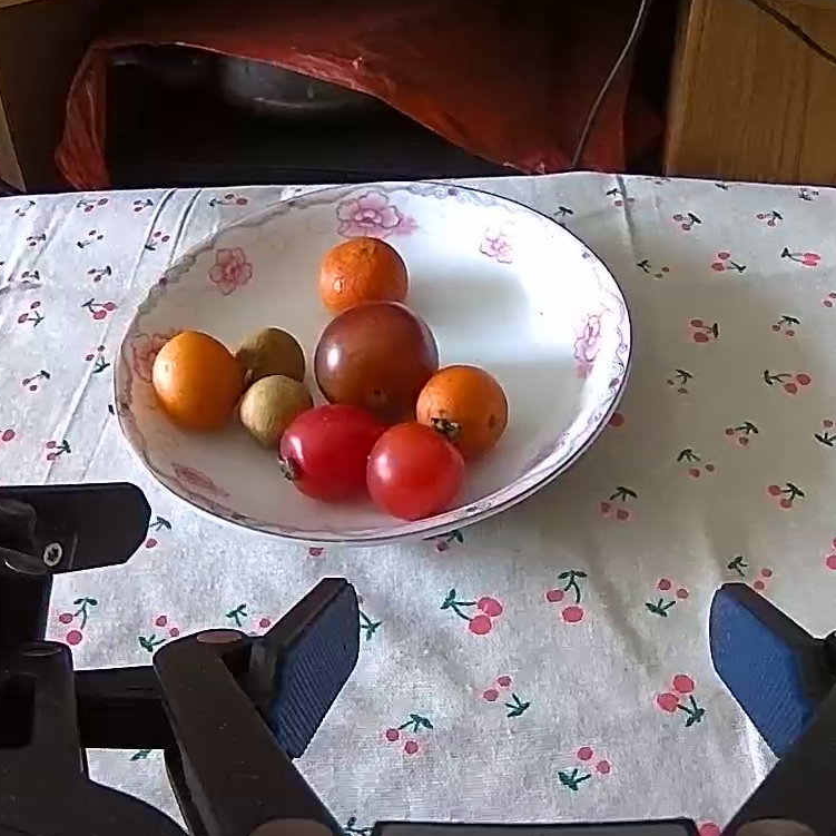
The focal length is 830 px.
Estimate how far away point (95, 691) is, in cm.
7.9
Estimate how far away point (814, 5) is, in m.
0.33
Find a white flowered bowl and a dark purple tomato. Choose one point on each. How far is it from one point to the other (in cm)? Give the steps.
White flowered bowl: pixel (535, 247), depth ≈ 32.3 cm
Dark purple tomato: pixel (374, 357), depth ≈ 26.1 cm
Gap in the image plane ≈ 6.9 cm
Depth gap = 32.3 − 26.1 = 6.2 cm
Total distance = √(gap in the image plane² + depth gap²) = √(6.9² + 6.2²) = 9.3 cm
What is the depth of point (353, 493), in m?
0.25
